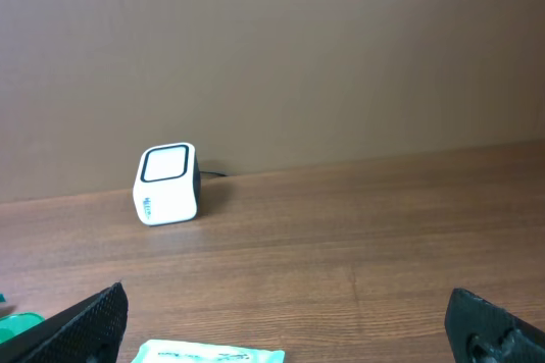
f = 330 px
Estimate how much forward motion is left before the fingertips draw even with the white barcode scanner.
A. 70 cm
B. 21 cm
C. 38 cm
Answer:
C
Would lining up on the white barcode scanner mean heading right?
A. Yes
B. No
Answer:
B
